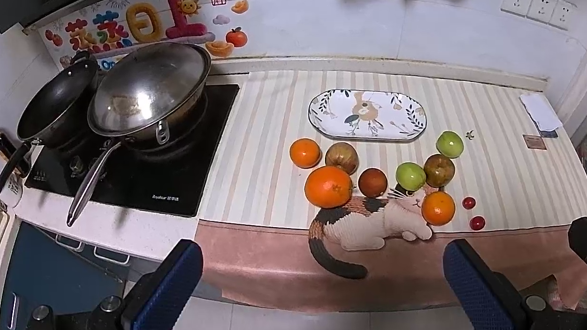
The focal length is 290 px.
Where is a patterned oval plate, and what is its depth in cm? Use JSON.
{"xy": [339, 113], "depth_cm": 69.8}
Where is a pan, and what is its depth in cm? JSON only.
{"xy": [144, 102], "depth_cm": 49.6}
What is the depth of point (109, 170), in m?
0.60
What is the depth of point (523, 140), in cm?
64.6
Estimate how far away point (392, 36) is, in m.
0.72
